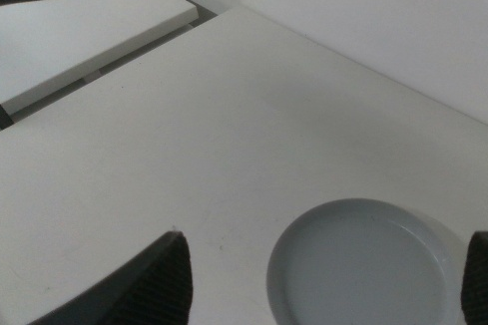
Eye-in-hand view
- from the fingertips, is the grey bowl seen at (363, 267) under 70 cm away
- Yes.
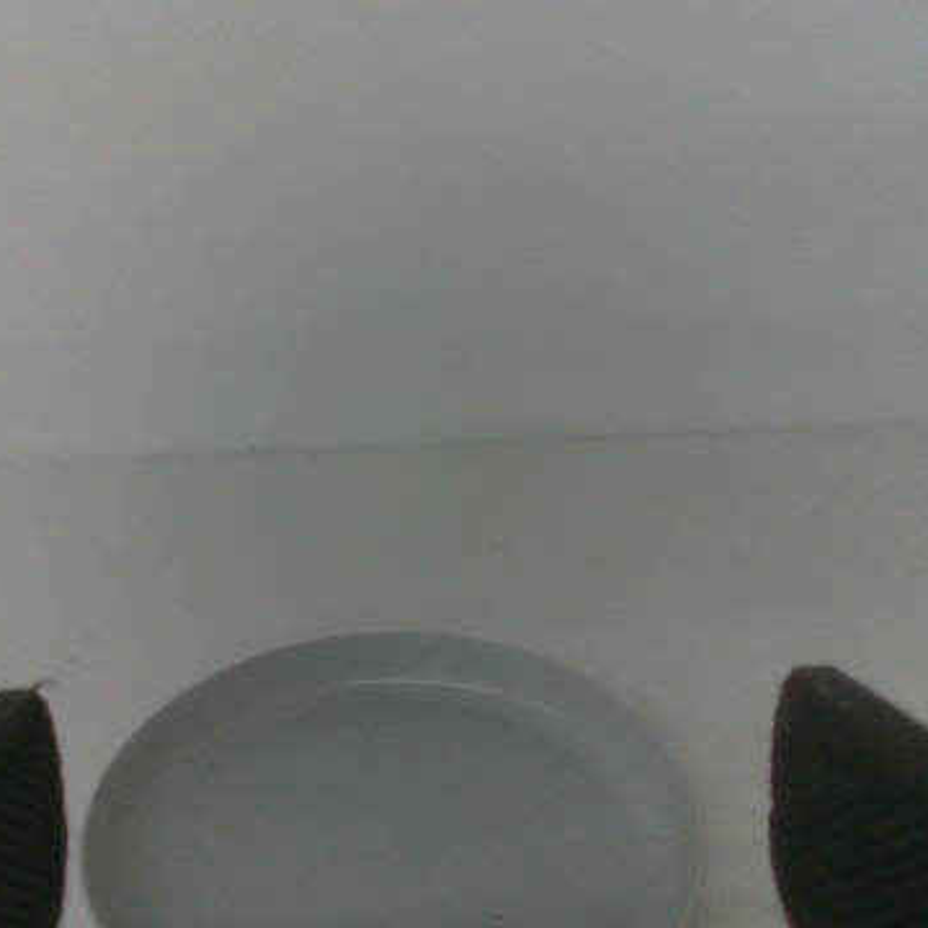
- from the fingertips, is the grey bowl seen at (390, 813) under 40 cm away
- Yes.
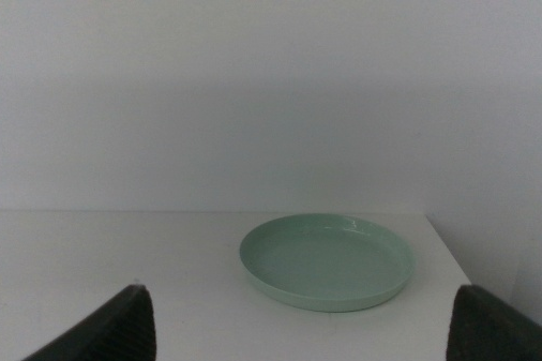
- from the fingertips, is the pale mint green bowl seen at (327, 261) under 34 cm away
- No.
